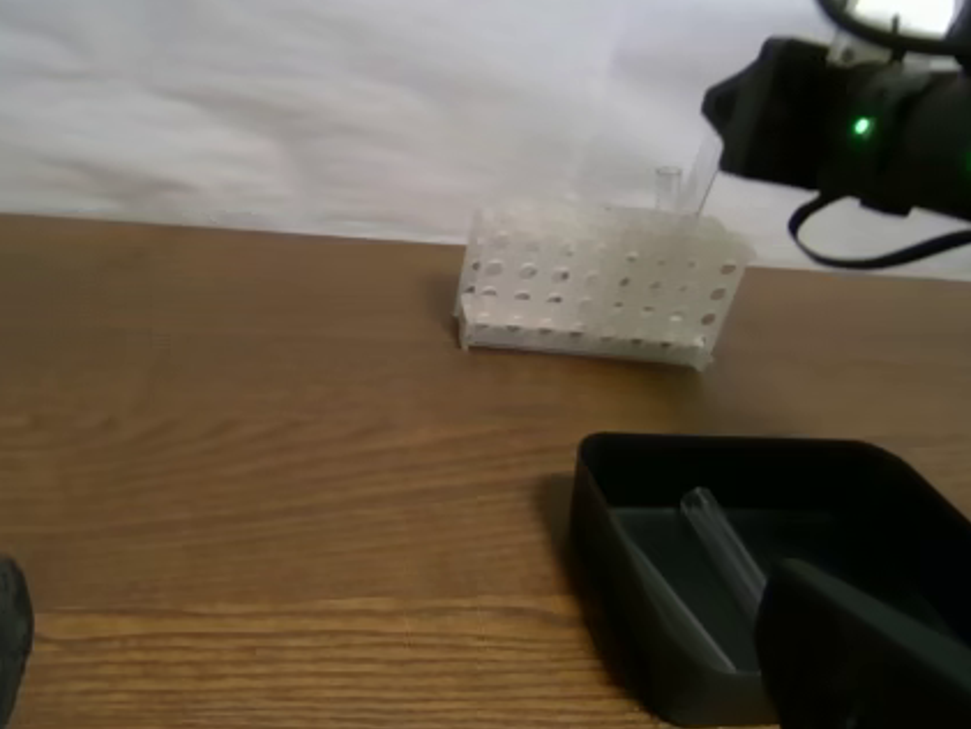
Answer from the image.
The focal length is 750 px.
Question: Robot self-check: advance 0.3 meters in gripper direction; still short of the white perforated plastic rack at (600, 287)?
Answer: Yes

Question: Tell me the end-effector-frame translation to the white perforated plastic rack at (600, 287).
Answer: It's 11.5 centimeters right, 12.0 centimeters down and 38.8 centimeters forward in the gripper's frame.

